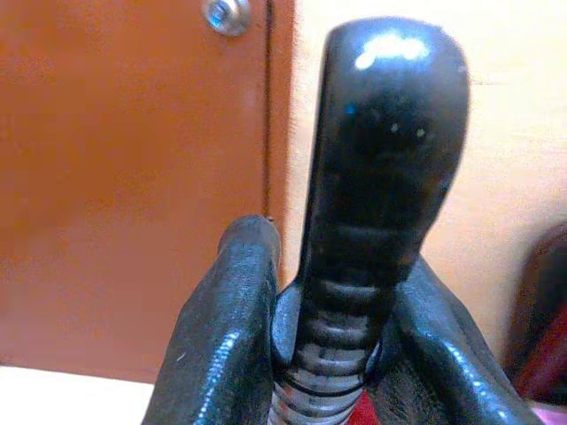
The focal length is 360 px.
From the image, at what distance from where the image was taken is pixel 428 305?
0.207 ft

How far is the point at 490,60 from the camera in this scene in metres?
0.476

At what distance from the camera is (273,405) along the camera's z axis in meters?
0.079

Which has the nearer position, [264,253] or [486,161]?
[264,253]

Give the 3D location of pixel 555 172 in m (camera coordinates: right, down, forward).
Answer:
(0.412, -0.052, 0.541)

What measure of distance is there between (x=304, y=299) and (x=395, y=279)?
1.6cm

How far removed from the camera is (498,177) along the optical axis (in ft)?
1.829

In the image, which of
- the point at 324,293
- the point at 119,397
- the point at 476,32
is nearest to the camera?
the point at 324,293

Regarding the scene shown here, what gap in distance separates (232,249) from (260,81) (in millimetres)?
503

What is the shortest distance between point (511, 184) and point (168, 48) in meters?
0.563

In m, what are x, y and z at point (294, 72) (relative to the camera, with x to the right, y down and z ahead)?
(0.017, -0.196, 0.523)

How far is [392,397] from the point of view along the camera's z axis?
66 millimetres

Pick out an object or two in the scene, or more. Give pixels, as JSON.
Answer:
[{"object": "dustpan handle", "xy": [376, 177]}]

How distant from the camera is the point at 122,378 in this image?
94.5cm

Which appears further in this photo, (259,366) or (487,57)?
(487,57)

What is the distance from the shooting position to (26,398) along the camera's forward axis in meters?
0.916

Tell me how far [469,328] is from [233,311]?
0.133 ft

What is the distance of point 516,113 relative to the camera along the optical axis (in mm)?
505
